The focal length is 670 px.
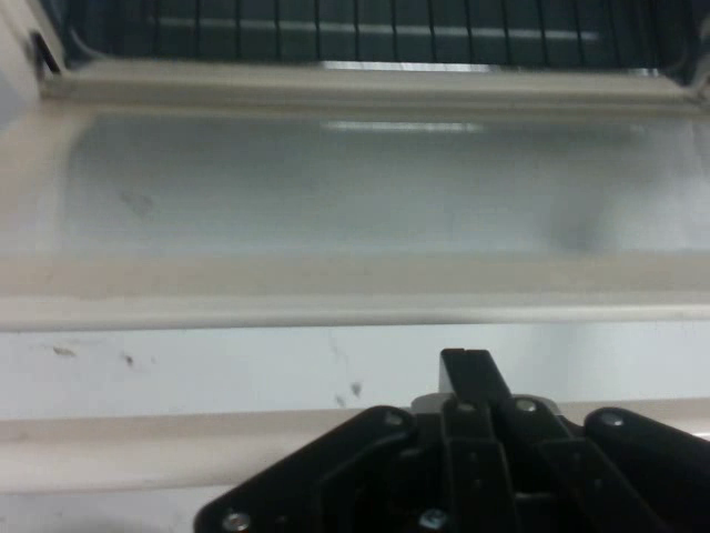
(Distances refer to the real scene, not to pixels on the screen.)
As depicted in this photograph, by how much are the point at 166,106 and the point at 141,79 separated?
0.078 feet

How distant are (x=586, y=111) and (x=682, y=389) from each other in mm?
187

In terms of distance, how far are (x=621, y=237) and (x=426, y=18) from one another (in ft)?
0.614

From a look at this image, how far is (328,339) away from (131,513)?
5.52 inches

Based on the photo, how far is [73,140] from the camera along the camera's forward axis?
41.8 centimetres

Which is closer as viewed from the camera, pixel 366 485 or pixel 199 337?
pixel 366 485

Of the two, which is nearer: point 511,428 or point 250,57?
point 511,428

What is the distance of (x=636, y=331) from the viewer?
0.425 metres

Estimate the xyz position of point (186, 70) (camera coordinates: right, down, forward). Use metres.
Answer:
(-0.102, -0.118, 0.408)

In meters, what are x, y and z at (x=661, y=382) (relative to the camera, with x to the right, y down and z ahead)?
(0.188, 0.072, 0.416)

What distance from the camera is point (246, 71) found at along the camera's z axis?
410 millimetres

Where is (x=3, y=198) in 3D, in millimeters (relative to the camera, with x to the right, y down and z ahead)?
(-210, -40, 405)

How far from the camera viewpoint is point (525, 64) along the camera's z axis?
1.411 ft

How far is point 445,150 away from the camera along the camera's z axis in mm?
441

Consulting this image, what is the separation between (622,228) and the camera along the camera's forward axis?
1.423 ft

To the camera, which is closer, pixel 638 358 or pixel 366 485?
pixel 366 485

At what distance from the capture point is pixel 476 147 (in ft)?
1.455

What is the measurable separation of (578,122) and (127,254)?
0.303 meters

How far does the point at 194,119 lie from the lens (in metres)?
0.431

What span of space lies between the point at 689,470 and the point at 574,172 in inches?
13.72

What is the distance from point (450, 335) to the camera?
0.407 m
